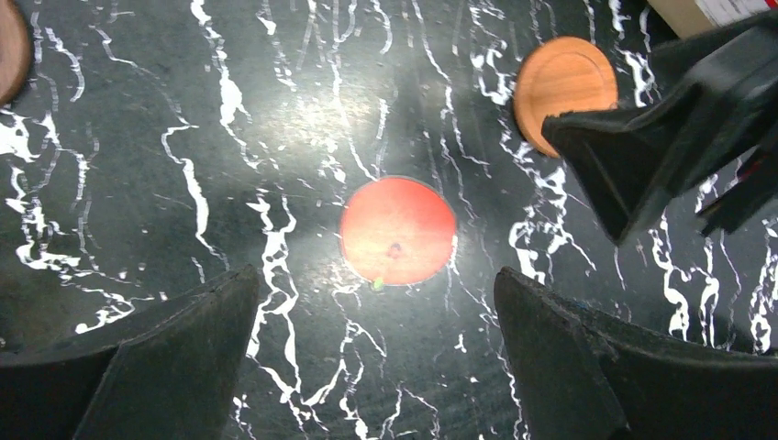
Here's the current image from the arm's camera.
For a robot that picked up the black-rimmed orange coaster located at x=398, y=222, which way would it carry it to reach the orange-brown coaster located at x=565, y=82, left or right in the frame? Right.
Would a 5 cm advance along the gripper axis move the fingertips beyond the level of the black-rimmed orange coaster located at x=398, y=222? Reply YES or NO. NO.
